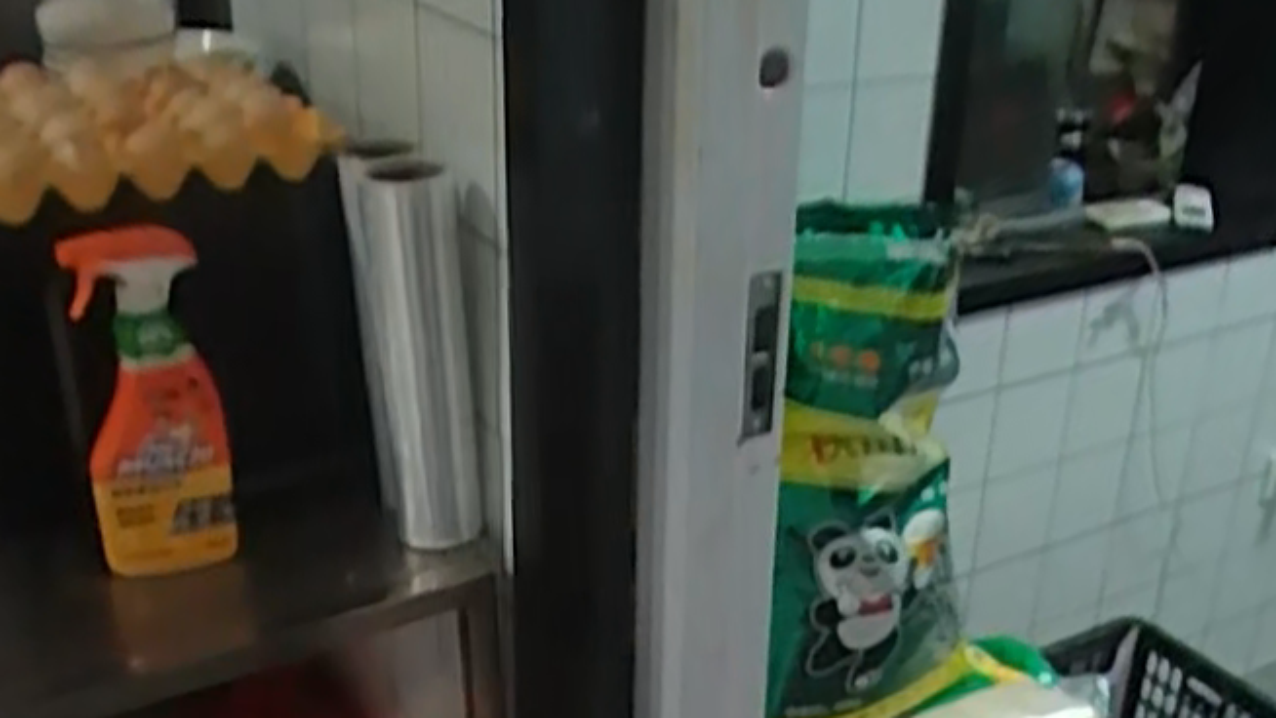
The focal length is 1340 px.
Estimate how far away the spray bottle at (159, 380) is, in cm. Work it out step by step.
Edges: (123, 225), (177, 571)
Actual size ≈ 22.1 cm
Size in pixels = √((177 - 123)² + (571 - 225)²) = 350 px
Distance from the camera = focal length × actual size / size in pixels = 1340 × 22.1 / 350 = 84.6 cm
